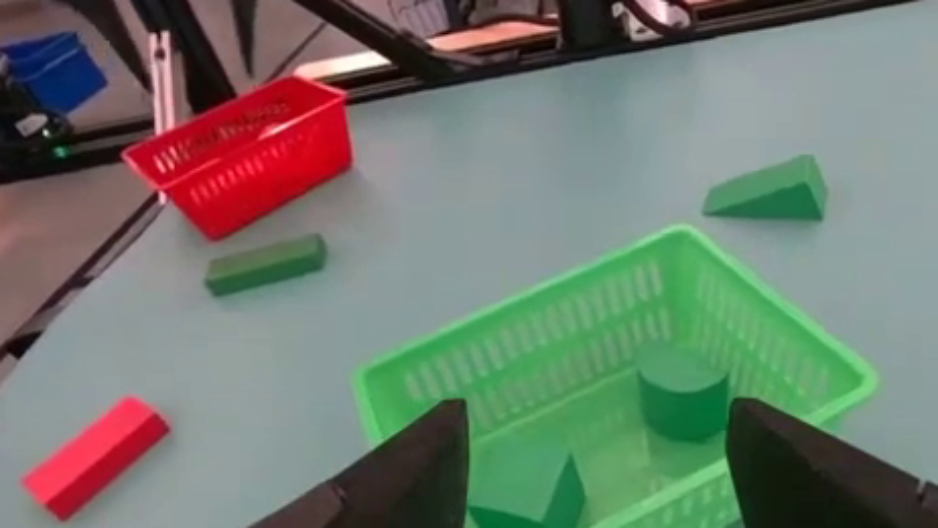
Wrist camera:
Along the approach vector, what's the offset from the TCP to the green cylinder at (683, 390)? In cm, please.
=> 11.8
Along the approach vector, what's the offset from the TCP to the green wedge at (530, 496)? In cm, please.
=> 8.6
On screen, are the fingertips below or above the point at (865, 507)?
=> above
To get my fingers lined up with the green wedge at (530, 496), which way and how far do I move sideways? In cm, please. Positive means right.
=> -1.2
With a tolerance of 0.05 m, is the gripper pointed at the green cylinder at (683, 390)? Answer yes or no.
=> no
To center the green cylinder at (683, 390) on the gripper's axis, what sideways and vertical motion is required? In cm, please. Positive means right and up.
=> 4.3, -5.5
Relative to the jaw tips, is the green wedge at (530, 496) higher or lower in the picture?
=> lower
